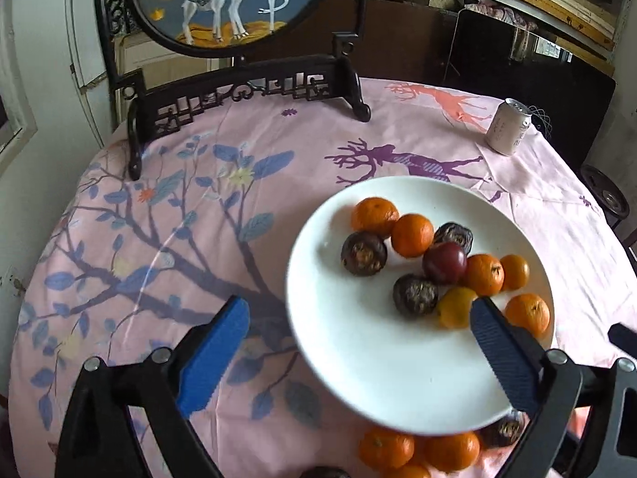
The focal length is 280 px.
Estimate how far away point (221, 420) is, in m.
0.15
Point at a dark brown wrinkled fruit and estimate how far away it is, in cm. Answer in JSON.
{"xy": [364, 250], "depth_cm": 23.3}
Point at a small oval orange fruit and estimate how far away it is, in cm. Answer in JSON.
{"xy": [384, 449], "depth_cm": 13.7}
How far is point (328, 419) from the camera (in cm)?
17.0
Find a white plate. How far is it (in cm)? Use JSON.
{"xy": [415, 376], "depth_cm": 19.4}
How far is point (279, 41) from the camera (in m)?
0.89
